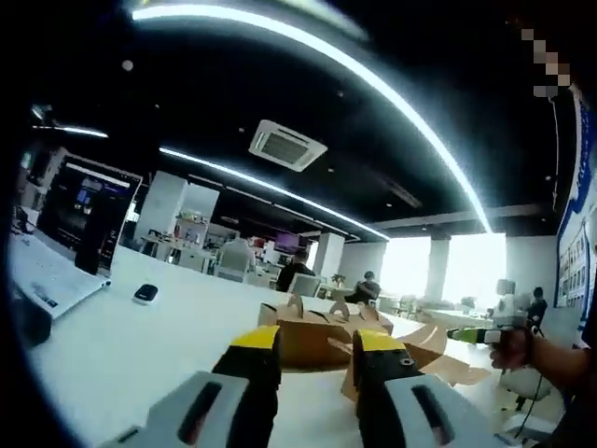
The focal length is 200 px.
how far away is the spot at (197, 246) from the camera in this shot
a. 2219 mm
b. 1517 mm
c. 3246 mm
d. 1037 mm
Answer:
c.
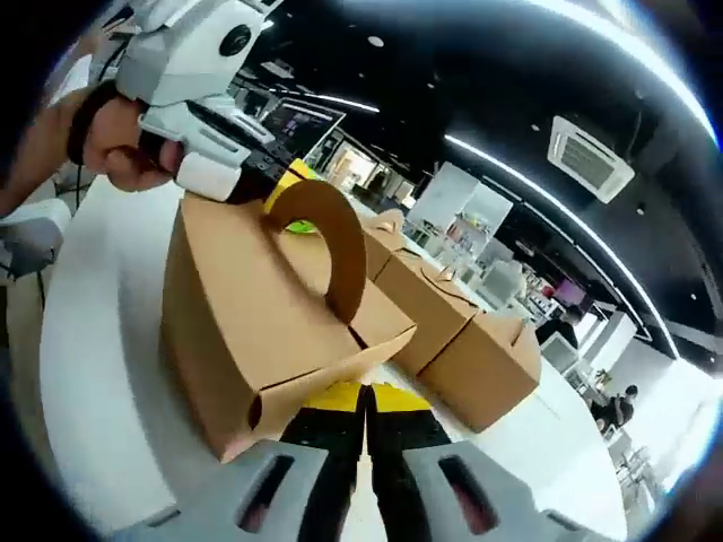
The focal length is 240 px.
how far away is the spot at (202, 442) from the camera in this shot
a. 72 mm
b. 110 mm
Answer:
a.
